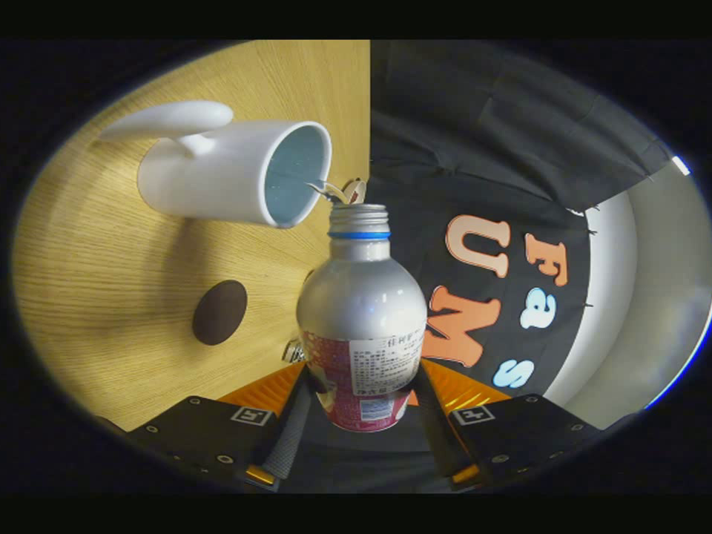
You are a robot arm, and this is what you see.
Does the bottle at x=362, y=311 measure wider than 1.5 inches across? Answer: Yes.
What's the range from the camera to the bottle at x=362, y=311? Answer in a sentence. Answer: The camera's distance to the bottle at x=362, y=311 comes out to 3.8 inches.
